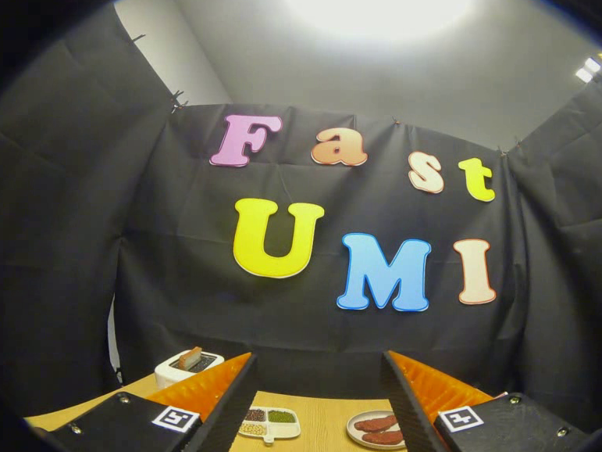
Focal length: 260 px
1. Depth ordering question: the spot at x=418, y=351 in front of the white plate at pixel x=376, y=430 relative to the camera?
no
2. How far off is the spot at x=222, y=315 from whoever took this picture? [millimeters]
~792mm
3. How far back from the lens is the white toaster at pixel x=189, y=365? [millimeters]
~479mm
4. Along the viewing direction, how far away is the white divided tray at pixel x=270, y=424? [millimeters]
~443mm
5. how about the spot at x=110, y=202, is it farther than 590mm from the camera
yes
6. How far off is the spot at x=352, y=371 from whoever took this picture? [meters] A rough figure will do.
~0.71m
